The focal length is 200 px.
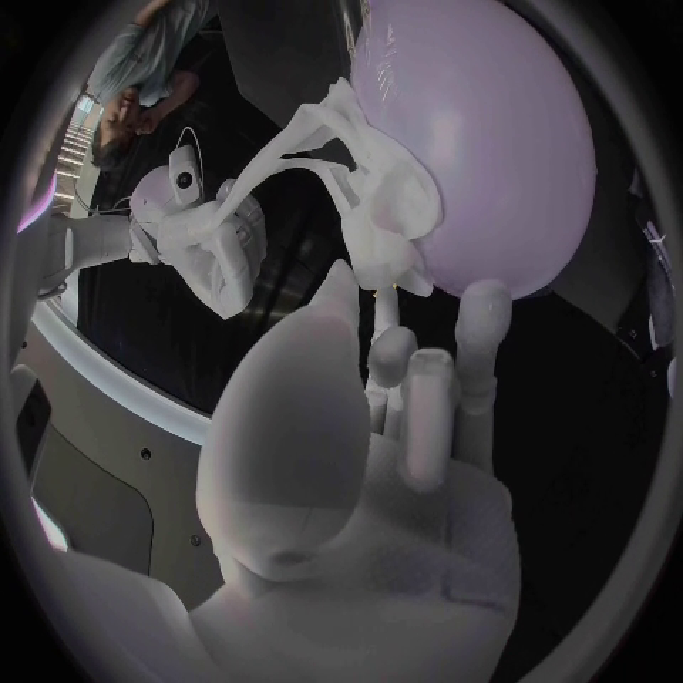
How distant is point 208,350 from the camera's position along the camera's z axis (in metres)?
1.117

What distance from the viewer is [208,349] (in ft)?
3.647

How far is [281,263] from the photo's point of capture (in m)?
1.117

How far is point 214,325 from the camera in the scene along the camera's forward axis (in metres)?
1.058

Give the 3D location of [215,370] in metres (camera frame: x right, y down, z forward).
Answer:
(-0.919, 0.157, 1.203)

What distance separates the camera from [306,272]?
3.899 ft

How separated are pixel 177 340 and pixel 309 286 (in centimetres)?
95.7

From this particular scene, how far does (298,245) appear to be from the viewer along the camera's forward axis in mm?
1093

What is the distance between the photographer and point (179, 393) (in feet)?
3.866

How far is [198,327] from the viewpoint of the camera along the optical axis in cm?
102.5

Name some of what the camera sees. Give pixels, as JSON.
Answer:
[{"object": "balloon", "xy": [483, 143]}, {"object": "mask", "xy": [382, 229]}]

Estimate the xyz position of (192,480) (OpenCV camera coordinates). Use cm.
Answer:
(-102.7, 74.9, 94.7)
